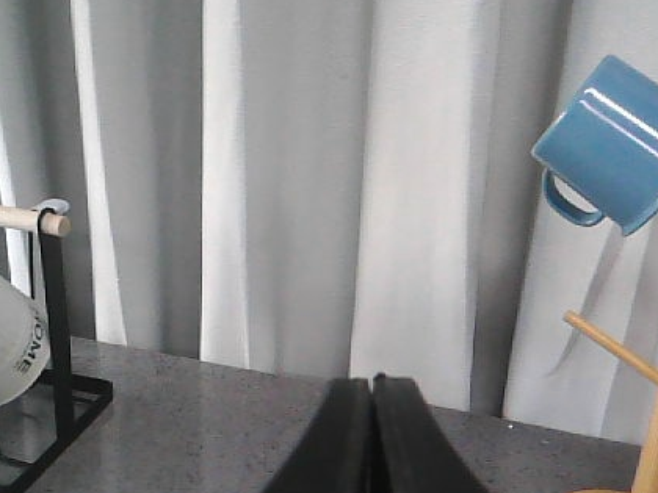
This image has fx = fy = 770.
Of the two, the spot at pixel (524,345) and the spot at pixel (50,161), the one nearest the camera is the spot at pixel (524,345).
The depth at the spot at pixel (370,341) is 65.1 cm.
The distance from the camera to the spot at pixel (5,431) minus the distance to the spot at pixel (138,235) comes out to -11.3 cm.
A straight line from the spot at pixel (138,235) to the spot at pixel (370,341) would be 22.2 cm long.
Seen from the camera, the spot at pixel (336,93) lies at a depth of 59.4 cm.
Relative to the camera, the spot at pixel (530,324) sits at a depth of 59.9 cm.
